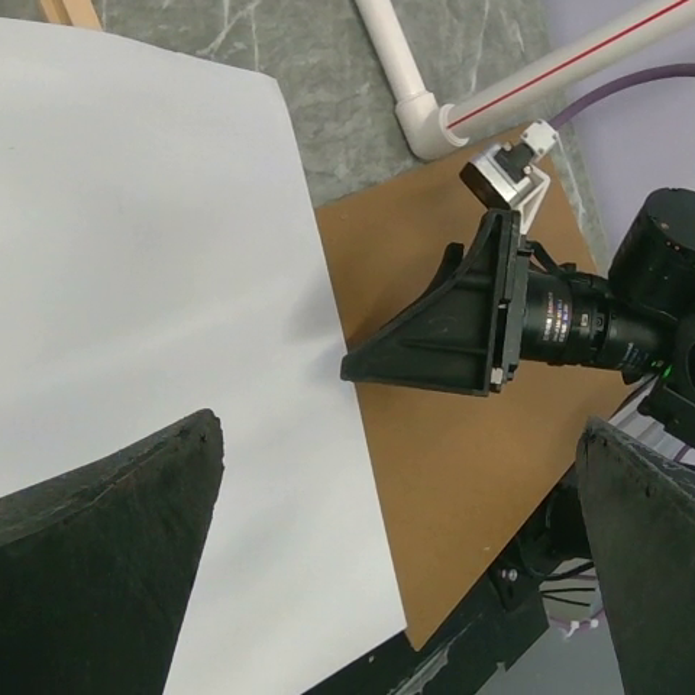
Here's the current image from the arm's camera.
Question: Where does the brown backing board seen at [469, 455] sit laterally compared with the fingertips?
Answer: 4.1 cm right.

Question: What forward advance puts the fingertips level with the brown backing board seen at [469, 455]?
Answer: Approximately 17.5 cm.

